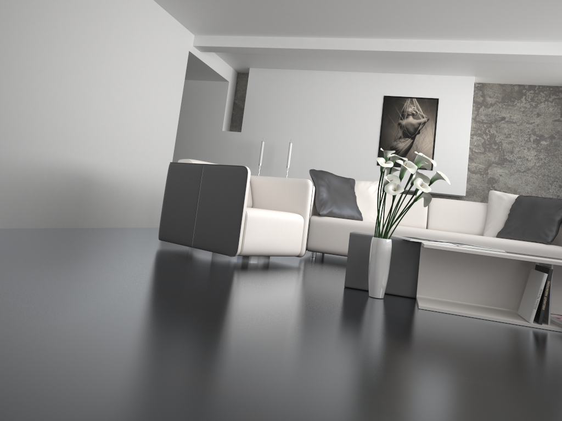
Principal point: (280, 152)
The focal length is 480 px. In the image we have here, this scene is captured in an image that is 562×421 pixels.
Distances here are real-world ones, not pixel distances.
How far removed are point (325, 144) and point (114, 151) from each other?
3.13 meters

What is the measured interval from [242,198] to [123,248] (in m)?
0.91

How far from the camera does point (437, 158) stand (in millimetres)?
6539

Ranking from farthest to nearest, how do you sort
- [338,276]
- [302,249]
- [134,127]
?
[134,127]
[302,249]
[338,276]

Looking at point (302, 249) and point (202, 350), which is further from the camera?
point (302, 249)

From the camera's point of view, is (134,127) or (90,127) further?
(134,127)

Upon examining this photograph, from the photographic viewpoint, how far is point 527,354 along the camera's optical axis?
169cm

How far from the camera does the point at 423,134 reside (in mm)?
6631

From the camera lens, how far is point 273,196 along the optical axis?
13.1 feet

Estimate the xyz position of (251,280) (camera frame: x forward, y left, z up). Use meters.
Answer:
(2.61, 0.16, -0.69)

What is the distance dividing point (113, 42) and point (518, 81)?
518 cm

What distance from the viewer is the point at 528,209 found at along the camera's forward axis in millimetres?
4315

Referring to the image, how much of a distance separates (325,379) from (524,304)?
1659 millimetres

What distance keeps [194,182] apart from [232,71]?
4.32 meters

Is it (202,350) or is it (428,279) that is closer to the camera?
(202,350)

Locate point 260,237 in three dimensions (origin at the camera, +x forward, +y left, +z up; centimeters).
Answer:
(335, 14, -59)

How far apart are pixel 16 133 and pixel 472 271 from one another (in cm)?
333

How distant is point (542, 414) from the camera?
113cm

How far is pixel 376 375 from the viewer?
127cm

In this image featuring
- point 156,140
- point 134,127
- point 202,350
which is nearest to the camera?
point 202,350

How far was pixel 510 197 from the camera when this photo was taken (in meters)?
4.58

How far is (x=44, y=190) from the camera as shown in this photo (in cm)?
401

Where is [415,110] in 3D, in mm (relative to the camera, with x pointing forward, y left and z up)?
(6708, -1870, 585)
